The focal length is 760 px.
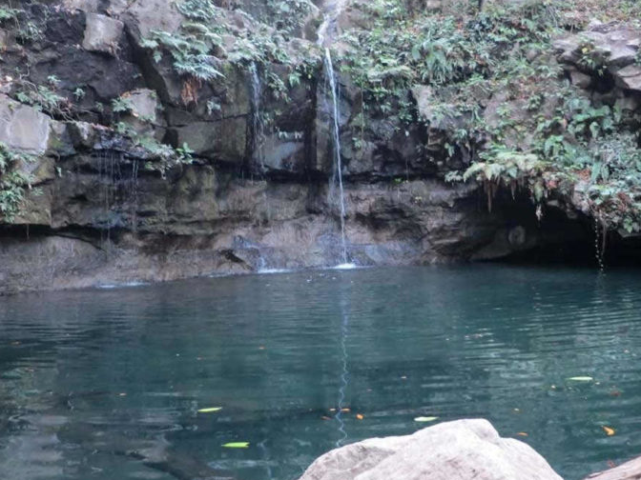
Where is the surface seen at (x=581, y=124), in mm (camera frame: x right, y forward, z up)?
(5795, 16753, 2573)

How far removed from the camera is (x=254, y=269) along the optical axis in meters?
17.3

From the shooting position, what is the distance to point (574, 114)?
55.6ft

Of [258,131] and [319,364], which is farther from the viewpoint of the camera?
[258,131]

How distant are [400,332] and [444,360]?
63.4 inches

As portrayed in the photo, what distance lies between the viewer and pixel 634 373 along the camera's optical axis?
6.60 metres

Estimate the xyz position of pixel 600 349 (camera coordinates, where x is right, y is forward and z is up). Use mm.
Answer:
(2895, 7731, -1128)

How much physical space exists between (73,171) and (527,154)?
9.36 m

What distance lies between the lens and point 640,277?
14.1m

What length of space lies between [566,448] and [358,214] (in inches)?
544

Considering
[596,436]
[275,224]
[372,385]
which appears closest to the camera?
[596,436]

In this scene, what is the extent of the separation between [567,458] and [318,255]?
44.5ft

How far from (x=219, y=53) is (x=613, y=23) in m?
8.68

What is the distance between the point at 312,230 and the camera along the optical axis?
1837cm

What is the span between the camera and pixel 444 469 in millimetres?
1657

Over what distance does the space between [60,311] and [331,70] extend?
9.07 metres

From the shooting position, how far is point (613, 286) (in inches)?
508

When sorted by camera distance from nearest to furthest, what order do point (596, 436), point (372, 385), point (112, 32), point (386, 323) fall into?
point (596, 436) < point (372, 385) < point (386, 323) < point (112, 32)

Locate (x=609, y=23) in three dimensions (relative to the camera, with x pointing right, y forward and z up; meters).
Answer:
(6.44, 16.87, 4.84)

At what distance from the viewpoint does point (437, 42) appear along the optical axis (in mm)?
18453

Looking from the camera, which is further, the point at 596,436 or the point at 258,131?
the point at 258,131

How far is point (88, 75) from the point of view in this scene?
15211mm

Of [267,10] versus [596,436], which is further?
[267,10]
